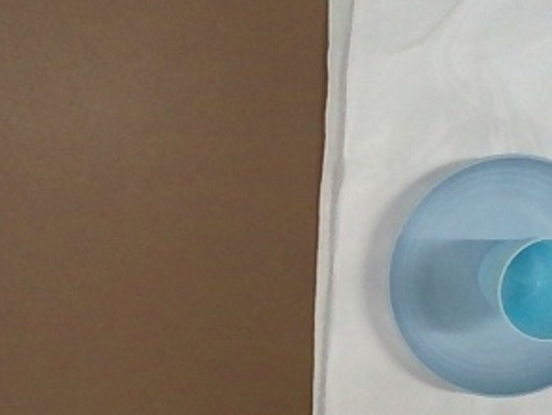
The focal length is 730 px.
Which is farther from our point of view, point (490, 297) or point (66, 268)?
point (66, 268)

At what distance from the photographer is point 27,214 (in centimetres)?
60.4

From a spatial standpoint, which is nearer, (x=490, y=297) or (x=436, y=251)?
(x=490, y=297)

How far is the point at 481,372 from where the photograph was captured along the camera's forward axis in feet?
1.987

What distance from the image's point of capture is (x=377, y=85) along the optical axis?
60.5cm

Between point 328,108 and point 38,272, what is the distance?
0.275m

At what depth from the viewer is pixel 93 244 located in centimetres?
60.6

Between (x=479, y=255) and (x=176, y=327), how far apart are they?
260mm

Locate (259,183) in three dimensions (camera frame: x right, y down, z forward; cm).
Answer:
(-1.4, -1.8, 60.8)

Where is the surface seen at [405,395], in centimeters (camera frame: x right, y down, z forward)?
(11.2, 16.1, 61.4)

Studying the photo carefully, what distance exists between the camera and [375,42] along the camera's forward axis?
0.604 meters

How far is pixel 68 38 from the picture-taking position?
60.1 centimetres

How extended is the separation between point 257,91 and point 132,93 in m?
0.100

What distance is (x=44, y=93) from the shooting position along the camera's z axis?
602 millimetres

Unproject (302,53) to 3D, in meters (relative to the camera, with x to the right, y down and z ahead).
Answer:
(0.021, -0.121, 0.605)

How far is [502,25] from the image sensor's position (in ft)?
1.990

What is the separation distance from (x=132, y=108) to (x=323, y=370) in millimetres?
268

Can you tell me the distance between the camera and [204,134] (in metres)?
0.605

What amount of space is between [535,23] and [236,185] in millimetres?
271

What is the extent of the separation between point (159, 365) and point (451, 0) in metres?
0.379

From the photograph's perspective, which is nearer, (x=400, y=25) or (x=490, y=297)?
(x=490, y=297)
